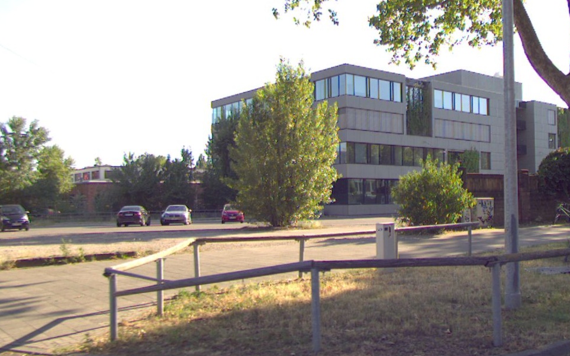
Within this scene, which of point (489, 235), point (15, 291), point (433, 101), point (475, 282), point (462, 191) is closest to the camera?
point (475, 282)

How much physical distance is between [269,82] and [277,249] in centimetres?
2151

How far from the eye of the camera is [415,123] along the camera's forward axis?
72.2 m

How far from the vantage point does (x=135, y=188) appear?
6274cm

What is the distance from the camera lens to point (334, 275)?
10.5m

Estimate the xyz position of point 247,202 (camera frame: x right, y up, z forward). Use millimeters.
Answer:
(-2149, -1394, 34866)

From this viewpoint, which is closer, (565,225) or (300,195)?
(565,225)

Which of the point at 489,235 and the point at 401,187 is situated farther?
the point at 401,187

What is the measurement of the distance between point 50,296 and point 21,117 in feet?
170

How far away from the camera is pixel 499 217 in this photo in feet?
80.5

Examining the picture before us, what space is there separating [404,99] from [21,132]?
1646 inches

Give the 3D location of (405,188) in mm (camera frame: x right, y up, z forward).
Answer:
(4391, -362, 20958)

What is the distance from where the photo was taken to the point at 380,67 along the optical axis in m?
68.6

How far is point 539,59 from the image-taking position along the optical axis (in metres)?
12.5

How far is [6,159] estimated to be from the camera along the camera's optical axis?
56.8 meters

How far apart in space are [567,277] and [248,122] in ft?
84.5

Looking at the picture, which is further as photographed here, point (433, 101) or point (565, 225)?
point (433, 101)

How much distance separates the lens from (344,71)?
66152 mm

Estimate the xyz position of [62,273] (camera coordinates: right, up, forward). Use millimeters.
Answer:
(-4418, -1843, 12224)

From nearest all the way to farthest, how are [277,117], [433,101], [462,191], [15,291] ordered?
[15,291]
[462,191]
[277,117]
[433,101]

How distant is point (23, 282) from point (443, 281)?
24.6ft

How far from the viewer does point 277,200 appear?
3257cm

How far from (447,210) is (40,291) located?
48.3ft
